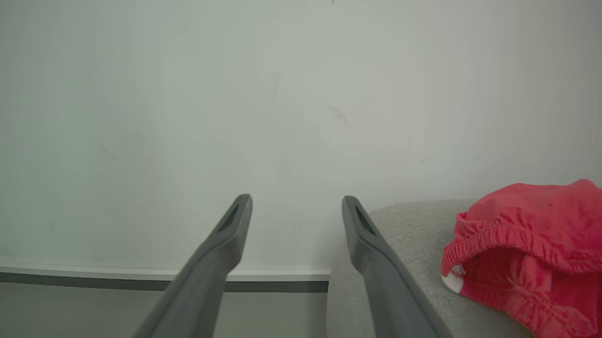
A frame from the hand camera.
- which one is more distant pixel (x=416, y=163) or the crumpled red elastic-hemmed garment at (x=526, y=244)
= pixel (x=416, y=163)
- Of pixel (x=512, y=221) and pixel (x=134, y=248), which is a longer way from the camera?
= pixel (x=134, y=248)
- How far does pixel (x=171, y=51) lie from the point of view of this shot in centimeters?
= 32.6
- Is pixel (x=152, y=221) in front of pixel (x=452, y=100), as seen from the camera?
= No.
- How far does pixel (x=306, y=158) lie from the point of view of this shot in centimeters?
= 40.9
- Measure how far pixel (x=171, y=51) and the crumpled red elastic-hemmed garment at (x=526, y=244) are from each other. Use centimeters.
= 43.2
